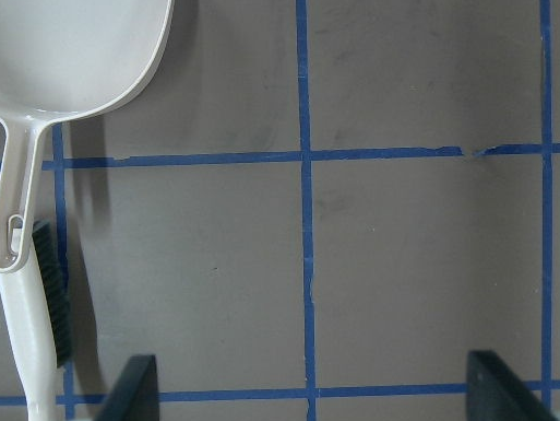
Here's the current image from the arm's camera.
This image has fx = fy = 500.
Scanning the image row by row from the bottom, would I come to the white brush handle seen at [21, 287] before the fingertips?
no
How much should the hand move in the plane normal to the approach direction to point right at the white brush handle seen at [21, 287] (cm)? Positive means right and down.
-23.8, 6.4
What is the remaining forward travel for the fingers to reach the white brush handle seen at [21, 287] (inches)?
11.3
